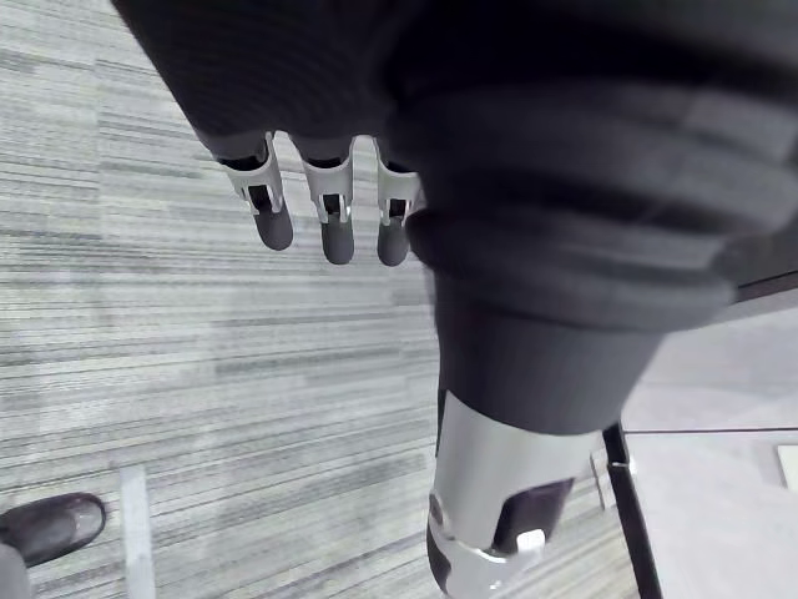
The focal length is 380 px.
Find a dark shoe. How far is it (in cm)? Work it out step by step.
Position in the image: (45, 529)
Edges: (44, 500), (63, 555)
Apparent size = sqrt((63 - 44)^2 + (555 - 500)^2) = 58 px
Actual size: about 7.0 cm
Depth = focal length * actual size / apparent size = 380 * 7.0 / 58 = 45.9 cm
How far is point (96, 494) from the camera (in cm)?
46.9
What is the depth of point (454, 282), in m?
0.058
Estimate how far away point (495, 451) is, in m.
0.067
